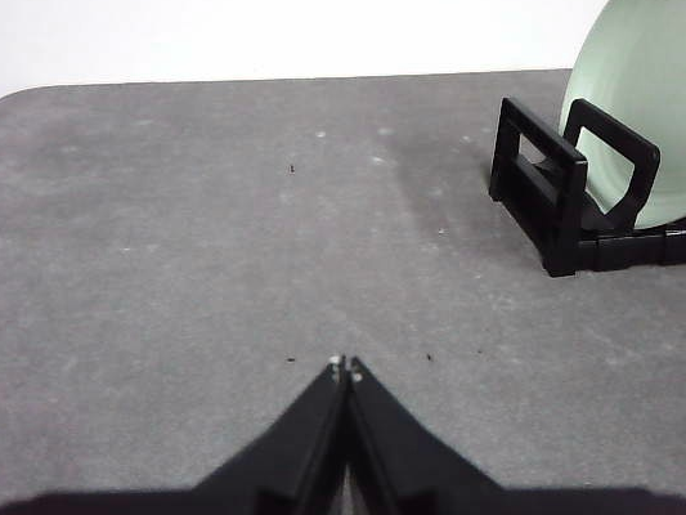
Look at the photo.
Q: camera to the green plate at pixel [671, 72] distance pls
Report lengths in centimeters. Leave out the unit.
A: 39.8
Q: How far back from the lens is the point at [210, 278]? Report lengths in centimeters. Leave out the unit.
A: 37.3
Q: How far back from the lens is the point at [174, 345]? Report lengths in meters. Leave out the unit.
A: 0.320
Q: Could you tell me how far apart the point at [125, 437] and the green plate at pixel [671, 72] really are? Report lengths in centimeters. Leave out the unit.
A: 40.5
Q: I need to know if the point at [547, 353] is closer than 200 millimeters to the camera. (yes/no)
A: no
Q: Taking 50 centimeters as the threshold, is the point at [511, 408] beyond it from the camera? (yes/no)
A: no
